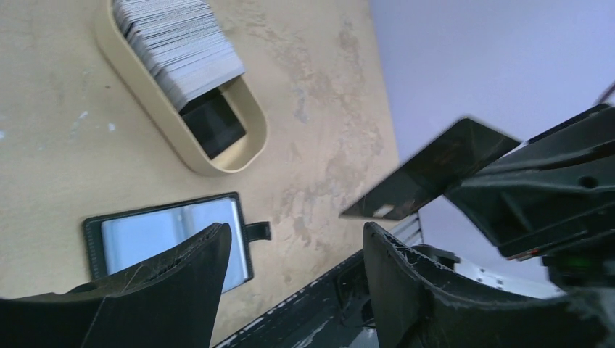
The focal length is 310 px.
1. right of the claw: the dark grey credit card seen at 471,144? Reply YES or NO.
YES.
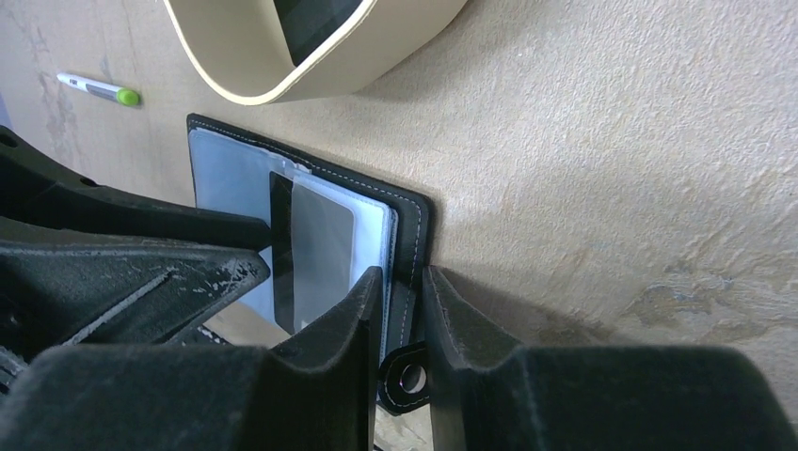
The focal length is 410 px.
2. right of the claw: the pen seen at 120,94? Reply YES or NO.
NO.
